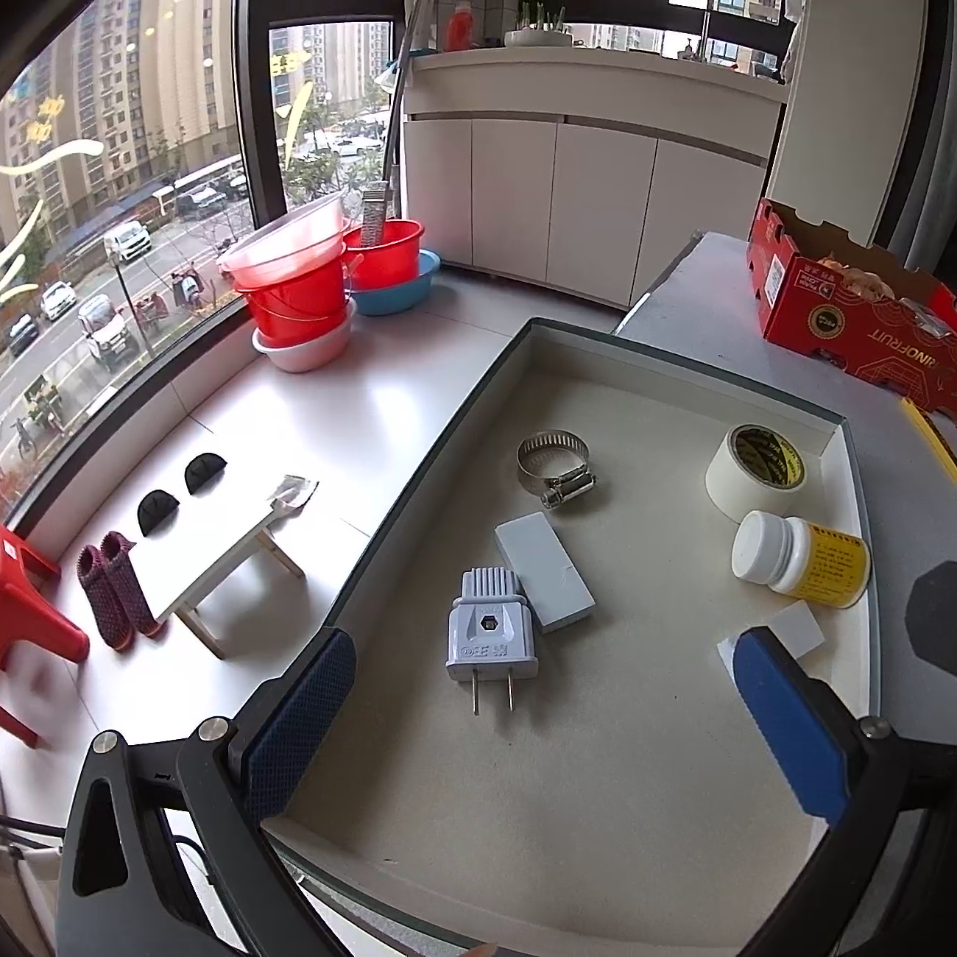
Q1. Which one is farther, camera-wise: the grey plug or the metal hose clamp? Tell me briefly.
A1. Looks like the metal hose clamp.

Q2. Give me the range from the camera to the yellow label. (Unit: millimeters) Tell me briefly.
A2. Somewhere near 164mm.

Q3. What is the distance between the camera and the white block @ (799, 630) (millimeters)? Tell me briefly.
A3. Close to 167mm.

Q4. How much jaw opening does the grey block @ (545, 564) require (millimeters)? Tell me briefly.
A4. Approximately 22mm.

Q5. how far away is the shallow grey tray from the camera in this shot
(Unit: millimeters) Tell me briefly.
A5. It's 191mm away.

